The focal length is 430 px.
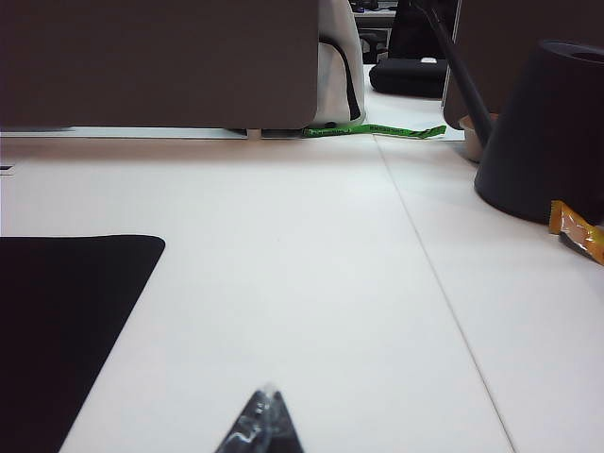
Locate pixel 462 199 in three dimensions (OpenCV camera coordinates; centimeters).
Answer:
(18.9, -3.1, 52.2)

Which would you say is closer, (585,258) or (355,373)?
(355,373)

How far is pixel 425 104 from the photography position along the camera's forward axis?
3.022ft

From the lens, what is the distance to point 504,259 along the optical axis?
412 millimetres

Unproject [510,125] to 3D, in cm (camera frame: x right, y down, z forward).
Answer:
(22.6, -11.2, 48.1)

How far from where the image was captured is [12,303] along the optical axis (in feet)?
1.119

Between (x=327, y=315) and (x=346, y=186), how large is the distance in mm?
247

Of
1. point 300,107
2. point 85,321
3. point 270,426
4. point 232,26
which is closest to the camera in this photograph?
point 270,426

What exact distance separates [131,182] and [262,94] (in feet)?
0.785

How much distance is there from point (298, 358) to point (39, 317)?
0.658 feet

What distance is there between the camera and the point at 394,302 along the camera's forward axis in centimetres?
35.3

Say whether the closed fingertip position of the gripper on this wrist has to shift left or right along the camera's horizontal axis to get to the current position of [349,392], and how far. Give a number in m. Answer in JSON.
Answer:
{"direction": "right", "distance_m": 0.036}

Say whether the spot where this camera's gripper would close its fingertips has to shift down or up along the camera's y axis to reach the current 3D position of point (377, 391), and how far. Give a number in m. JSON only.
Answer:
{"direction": "down", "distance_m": 0.069}

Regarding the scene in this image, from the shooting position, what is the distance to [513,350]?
308mm

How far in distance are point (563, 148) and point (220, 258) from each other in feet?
1.188

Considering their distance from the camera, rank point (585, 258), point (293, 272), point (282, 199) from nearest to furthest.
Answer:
point (293, 272) < point (585, 258) < point (282, 199)

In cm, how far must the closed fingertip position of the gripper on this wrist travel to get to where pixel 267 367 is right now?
20.5

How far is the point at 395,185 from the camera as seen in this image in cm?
55.5

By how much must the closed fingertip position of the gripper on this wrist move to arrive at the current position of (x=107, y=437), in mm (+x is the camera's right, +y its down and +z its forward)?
(-105, 84, 150)

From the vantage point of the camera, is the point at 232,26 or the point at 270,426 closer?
the point at 270,426

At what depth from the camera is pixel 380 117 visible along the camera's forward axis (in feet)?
2.727

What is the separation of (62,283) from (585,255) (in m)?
0.480

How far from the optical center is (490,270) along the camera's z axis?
394mm

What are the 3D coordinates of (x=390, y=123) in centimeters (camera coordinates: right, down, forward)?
(15.4, -19.0, 79.9)

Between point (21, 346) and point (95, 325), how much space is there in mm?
48

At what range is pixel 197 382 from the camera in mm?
280
